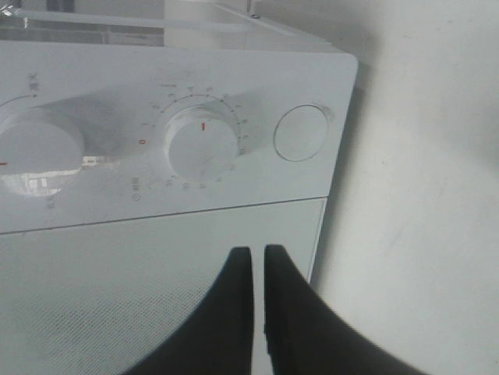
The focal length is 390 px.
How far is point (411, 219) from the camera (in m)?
0.207
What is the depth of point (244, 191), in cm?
23.6
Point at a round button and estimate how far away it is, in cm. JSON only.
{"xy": [300, 133], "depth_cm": 22.8}
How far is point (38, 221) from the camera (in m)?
0.205
